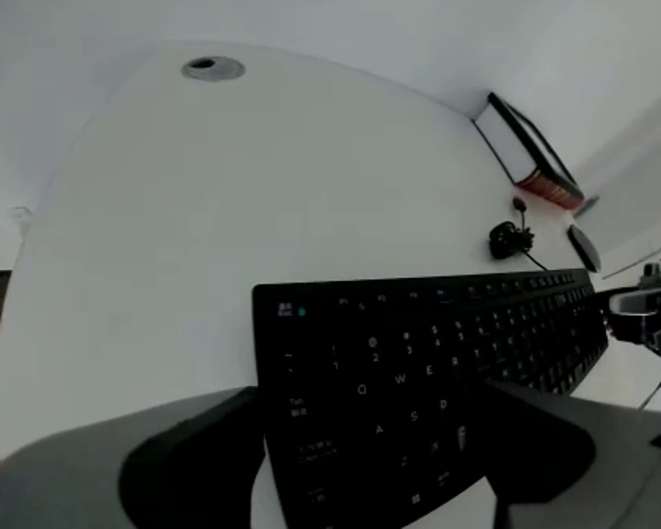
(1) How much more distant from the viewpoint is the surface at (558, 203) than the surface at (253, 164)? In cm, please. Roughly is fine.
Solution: 17
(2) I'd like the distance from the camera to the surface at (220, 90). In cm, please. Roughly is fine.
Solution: 19
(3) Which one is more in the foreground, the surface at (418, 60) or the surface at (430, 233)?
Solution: surface at (430, 233)
